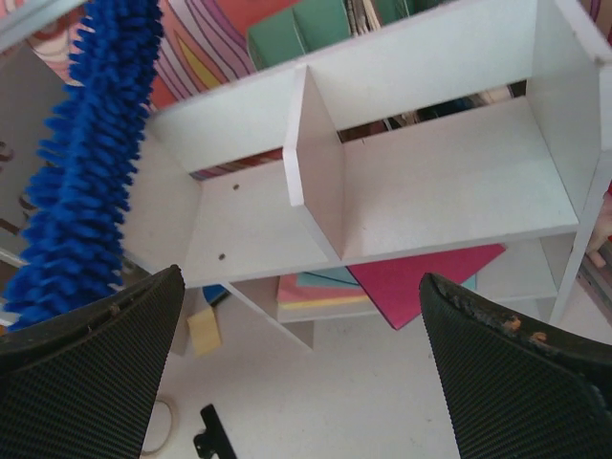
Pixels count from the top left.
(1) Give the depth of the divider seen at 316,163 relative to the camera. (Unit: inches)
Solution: 12.1
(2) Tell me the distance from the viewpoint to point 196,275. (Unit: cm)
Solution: 40.1
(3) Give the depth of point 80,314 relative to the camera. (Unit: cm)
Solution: 9.6
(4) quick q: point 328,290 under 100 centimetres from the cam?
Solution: yes
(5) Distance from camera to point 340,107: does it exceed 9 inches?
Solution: yes
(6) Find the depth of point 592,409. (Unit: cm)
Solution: 6.1
